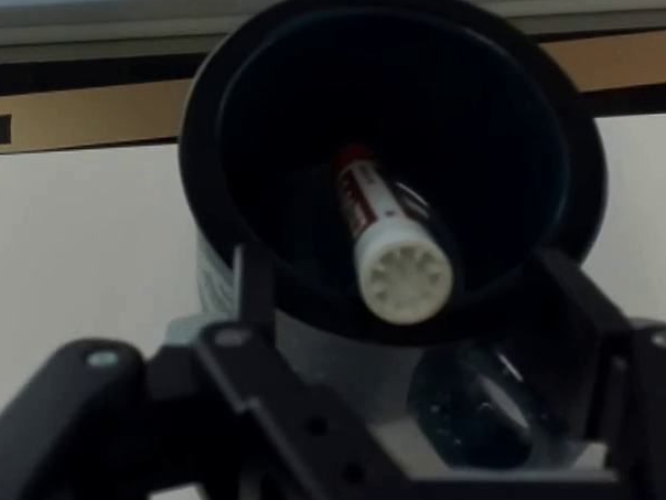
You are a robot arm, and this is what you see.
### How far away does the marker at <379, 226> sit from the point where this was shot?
0.177m.

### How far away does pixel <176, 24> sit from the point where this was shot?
1.234m.

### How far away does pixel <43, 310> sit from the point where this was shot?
0.258m.

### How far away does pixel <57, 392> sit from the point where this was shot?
0.106m.

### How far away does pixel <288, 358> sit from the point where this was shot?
0.209m.

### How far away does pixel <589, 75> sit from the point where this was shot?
1.369m.

